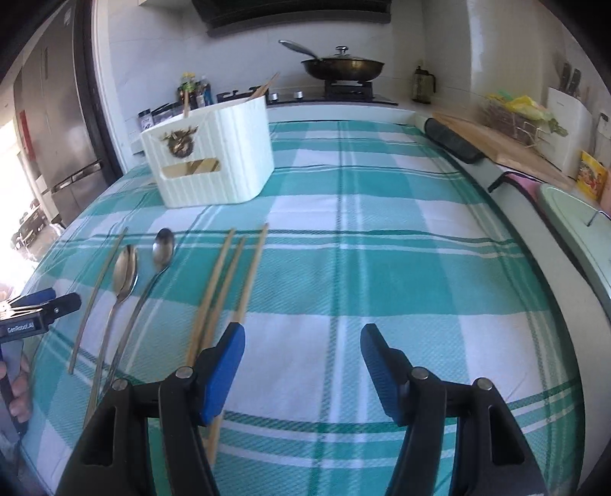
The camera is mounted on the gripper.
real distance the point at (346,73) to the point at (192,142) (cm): 70.8
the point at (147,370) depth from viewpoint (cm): 13.6
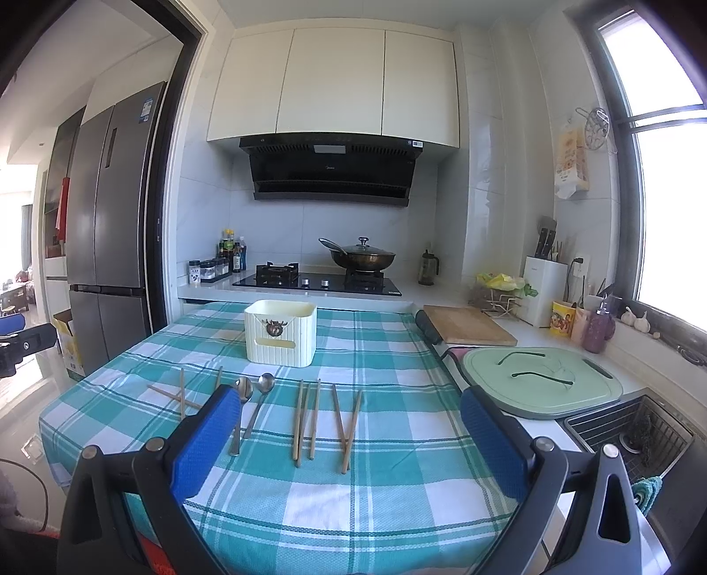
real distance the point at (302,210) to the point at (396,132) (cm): 72.3
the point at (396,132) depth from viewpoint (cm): 106.4
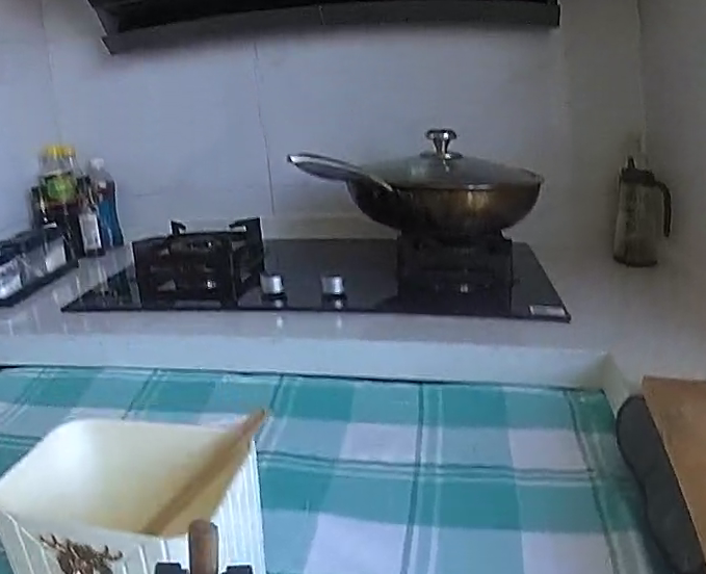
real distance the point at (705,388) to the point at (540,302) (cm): 32.4
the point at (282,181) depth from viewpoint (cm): 133.3
